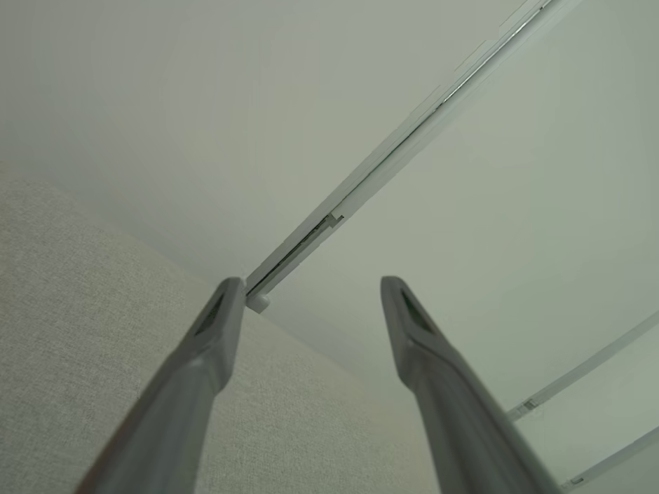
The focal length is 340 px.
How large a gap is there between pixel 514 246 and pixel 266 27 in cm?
73.2

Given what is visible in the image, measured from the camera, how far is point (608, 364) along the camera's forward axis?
1.124 m

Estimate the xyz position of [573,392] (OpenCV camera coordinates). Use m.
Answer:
(0.845, 0.502, 1.168)

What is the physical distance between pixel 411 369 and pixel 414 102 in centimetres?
68.5

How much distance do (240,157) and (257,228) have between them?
151mm

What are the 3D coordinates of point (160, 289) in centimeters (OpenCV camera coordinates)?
(-17.6, 4.4, 35.1)

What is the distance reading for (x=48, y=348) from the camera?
0.215 metres

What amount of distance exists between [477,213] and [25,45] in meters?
0.905

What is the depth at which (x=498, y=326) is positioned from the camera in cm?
98.7

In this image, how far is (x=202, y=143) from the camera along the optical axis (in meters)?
0.640

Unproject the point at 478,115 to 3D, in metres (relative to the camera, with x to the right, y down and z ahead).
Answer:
(0.298, -0.263, 0.705)

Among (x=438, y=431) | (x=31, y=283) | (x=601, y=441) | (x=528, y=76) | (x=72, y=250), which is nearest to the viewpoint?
(x=438, y=431)

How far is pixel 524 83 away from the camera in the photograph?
688mm

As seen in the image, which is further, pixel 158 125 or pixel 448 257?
pixel 448 257

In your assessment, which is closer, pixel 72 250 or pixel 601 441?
pixel 72 250

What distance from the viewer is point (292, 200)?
0.722 metres

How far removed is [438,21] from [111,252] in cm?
63.7

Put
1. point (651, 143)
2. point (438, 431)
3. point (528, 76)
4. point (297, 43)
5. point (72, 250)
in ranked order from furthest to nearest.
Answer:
point (651, 143), point (528, 76), point (297, 43), point (72, 250), point (438, 431)

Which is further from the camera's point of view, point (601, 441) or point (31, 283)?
point (601, 441)

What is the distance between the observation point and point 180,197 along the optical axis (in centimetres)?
67.7

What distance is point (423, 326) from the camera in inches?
3.26

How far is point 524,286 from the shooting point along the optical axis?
3.060 ft

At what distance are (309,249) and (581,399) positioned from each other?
3.774ft
